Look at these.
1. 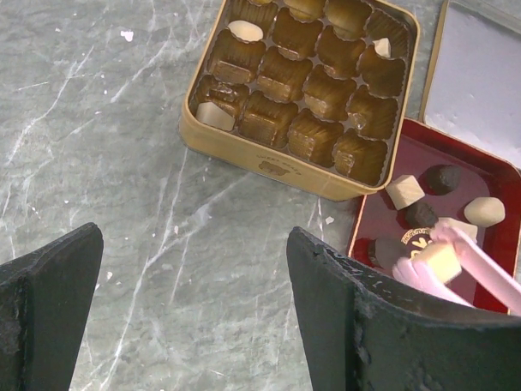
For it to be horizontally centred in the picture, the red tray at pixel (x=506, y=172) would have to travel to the left.
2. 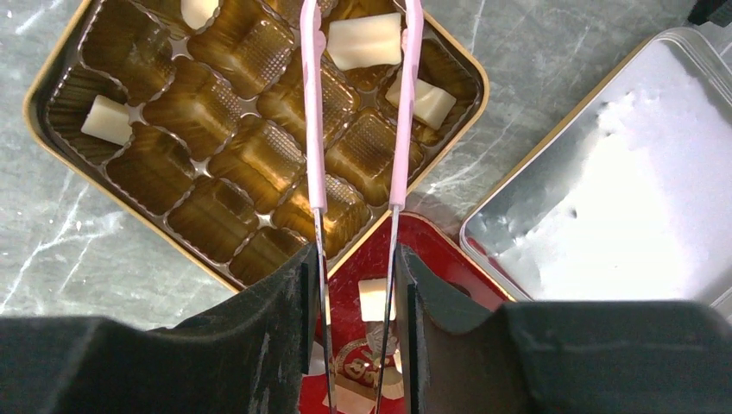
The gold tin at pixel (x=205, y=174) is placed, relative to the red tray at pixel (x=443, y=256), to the left in this shot.
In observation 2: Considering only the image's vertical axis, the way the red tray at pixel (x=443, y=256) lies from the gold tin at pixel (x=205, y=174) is down.
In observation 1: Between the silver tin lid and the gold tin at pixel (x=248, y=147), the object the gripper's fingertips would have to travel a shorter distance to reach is the gold tin.
